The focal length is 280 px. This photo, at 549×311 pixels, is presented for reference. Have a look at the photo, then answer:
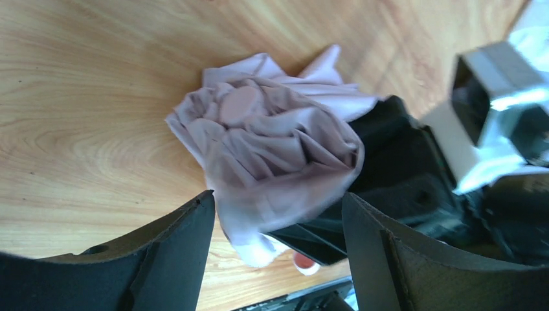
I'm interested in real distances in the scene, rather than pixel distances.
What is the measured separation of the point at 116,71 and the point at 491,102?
0.18 meters

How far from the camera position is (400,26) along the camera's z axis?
28.5 cm

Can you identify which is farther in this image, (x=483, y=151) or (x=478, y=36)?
(x=478, y=36)

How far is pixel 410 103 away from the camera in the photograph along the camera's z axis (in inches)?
15.38

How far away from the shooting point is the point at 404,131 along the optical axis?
18.5 centimetres

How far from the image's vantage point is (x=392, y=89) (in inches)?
13.20

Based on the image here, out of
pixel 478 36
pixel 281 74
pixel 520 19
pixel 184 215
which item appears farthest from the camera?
pixel 520 19

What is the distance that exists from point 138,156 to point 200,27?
8.4 cm

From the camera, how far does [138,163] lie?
17.0 centimetres

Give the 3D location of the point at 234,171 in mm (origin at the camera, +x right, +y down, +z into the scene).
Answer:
(-22, 6, 137)

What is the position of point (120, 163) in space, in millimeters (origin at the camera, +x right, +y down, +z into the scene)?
(-93, 3, 163)

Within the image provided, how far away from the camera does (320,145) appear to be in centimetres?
13.8

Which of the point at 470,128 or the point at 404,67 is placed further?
the point at 404,67

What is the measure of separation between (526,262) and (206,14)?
0.25 meters

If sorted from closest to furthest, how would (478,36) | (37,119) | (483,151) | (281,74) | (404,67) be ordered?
(37,119)
(483,151)
(281,74)
(404,67)
(478,36)

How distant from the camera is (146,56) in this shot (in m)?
0.14

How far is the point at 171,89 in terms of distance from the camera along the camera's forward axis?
16.2cm

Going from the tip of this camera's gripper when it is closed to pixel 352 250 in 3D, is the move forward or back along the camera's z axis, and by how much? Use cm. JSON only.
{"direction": "back", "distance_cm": 2.6}

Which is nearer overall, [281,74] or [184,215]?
[184,215]

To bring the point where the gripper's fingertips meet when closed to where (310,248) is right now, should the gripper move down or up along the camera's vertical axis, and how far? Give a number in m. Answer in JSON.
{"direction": "down", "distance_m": 0.045}

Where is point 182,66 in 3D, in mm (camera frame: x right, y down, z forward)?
(-55, -53, 160)

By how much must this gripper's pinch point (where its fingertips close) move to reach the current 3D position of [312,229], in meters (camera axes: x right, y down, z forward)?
(0.022, 0.028, 0.030)

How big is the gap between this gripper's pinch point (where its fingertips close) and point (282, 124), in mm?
37

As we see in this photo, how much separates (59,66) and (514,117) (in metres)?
0.21

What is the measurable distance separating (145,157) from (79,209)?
0.05 m

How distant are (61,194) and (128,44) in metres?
0.09

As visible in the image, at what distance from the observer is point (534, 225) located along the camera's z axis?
0.559ft
